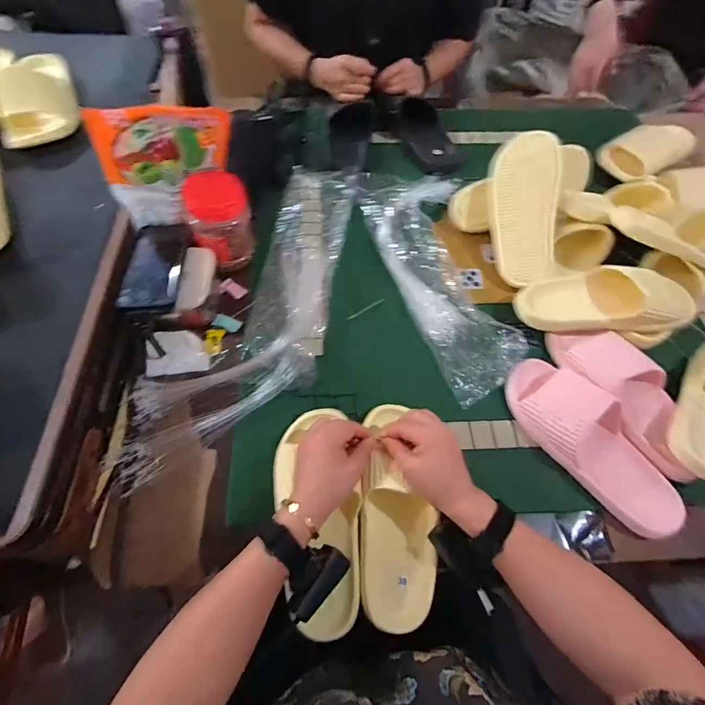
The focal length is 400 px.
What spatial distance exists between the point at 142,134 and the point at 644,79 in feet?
4.122

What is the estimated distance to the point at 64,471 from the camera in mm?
447

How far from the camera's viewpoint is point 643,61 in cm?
103.5

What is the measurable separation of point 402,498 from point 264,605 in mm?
188

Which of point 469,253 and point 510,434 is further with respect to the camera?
point 469,253

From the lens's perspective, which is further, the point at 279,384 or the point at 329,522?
the point at 279,384

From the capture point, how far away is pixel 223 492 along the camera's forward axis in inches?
19.99

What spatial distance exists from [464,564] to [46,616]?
40.55 inches

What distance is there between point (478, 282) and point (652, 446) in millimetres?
344

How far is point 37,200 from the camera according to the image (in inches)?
25.20

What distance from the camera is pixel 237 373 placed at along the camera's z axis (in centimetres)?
57.4

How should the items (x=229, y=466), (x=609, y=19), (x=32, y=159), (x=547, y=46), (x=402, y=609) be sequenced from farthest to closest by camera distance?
(x=547, y=46) → (x=609, y=19) → (x=32, y=159) → (x=229, y=466) → (x=402, y=609)

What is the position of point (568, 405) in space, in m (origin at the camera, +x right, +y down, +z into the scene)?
(0.289, 0.071, 0.533)

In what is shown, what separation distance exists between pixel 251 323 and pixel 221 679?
1.395 feet

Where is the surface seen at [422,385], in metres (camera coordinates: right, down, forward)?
(0.104, 0.050, 0.593)

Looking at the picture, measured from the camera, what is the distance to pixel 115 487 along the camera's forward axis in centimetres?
49.9

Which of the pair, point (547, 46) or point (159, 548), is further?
point (547, 46)

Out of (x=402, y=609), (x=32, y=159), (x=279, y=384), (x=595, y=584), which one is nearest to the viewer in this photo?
(x=595, y=584)

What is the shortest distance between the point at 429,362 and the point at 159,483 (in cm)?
40.2

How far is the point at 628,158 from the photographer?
0.771 metres

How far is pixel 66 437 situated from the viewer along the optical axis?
17.82 inches

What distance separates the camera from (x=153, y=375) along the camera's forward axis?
57.3cm

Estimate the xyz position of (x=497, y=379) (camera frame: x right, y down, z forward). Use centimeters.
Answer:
(21.1, 3.9, 57.9)
